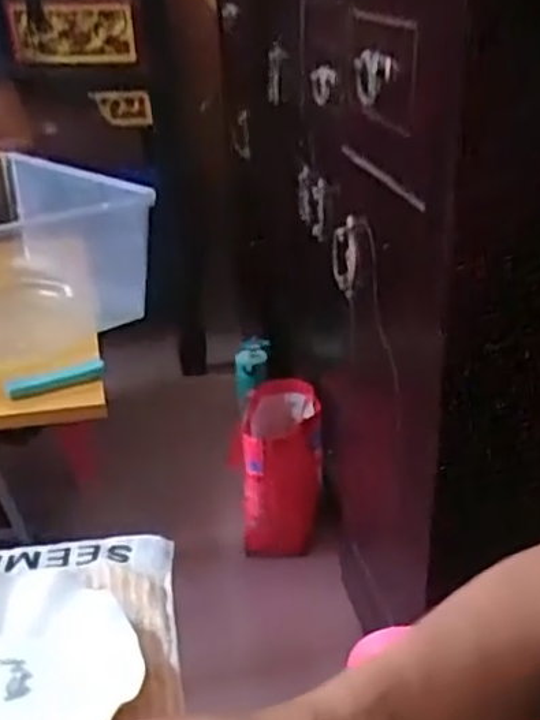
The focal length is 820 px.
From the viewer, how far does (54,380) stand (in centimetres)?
83.7

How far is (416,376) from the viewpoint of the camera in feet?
4.79

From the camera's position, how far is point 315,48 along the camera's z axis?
1325 mm

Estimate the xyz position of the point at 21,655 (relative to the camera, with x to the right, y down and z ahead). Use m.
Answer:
(-0.147, 0.175, 0.472)

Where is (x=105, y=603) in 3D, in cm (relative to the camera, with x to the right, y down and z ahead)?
(-9.9, 14.8, 48.6)

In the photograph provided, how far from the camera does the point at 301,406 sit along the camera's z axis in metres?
1.48

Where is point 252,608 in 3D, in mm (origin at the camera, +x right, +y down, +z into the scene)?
(-36, 481, 1525)

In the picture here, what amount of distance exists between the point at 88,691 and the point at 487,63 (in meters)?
0.57

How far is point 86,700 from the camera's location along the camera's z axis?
16.32 inches

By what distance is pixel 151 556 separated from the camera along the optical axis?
1.894 ft

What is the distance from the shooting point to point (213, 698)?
1449 mm

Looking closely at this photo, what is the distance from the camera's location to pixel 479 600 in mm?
374

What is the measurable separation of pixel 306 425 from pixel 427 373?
22.9 centimetres

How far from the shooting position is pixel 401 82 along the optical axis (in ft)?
2.60
